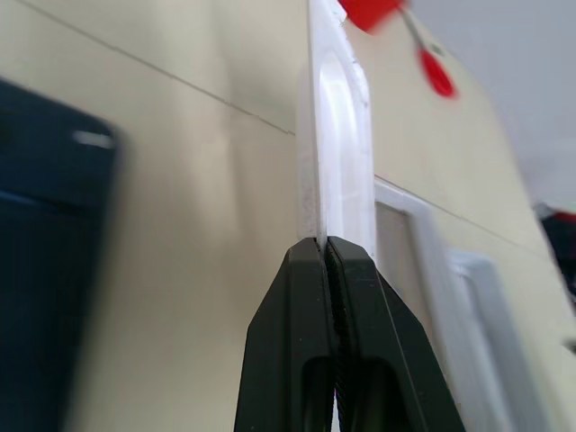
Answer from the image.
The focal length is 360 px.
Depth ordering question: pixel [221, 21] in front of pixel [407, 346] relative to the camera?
No.

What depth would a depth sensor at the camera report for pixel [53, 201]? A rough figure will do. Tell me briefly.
In camera coordinates, pixel [53, 201] has a depth of 13 cm.

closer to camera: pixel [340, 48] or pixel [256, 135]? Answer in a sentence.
When pixel [340, 48] and pixel [256, 135] are compared by distance to the camera, the closer is pixel [340, 48].

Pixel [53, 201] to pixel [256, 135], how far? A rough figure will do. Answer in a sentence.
Pixel [256, 135] lies at a distance from pixel [53, 201] of about 13 cm.

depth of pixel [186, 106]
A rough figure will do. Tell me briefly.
The z-distance from the camera to pixel [186, 106] is 20 cm.

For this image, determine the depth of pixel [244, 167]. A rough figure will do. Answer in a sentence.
In this image, the depth of pixel [244, 167] is roughly 21 cm.

